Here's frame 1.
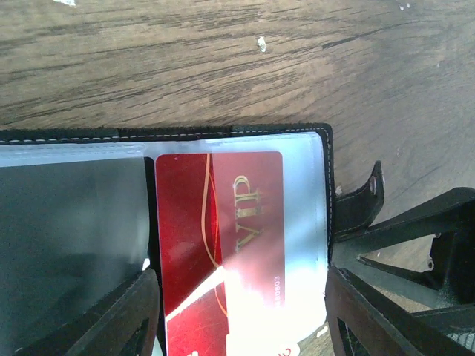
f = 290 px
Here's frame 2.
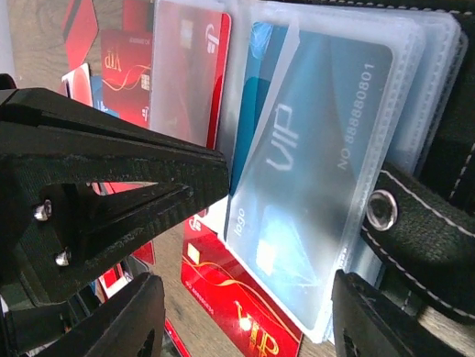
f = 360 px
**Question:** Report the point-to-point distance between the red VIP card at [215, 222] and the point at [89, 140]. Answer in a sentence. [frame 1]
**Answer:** I get 5.0 cm.

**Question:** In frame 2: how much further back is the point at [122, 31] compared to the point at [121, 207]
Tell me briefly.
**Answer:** Estimated 7.6 cm.

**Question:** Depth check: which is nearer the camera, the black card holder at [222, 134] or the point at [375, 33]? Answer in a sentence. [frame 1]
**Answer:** The black card holder at [222, 134] is closer to the camera.

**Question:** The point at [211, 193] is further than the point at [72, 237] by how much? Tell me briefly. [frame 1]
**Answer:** Roughly 2.2 cm farther from the camera.

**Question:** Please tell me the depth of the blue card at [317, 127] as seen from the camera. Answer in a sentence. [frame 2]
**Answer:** That's 9.7 cm.

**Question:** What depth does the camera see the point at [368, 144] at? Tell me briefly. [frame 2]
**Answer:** 8.5 cm or so.

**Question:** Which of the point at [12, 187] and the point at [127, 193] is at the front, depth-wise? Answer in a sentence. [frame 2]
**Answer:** The point at [12, 187] is in front.

